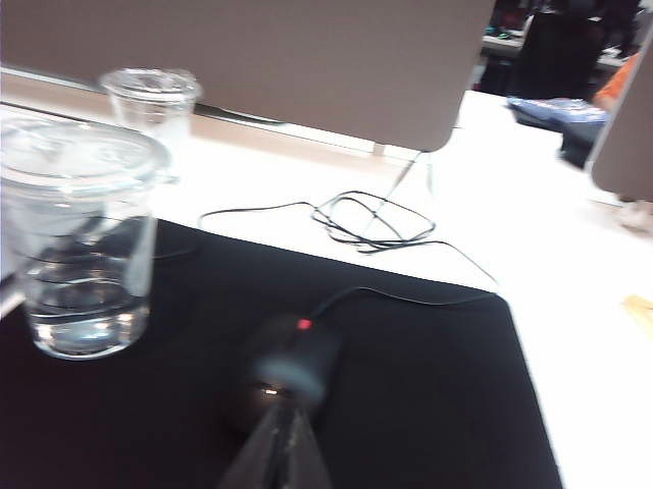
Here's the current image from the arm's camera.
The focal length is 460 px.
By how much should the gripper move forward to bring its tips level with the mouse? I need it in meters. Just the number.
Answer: 0.132
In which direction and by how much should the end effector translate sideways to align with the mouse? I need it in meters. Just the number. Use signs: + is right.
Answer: -0.020
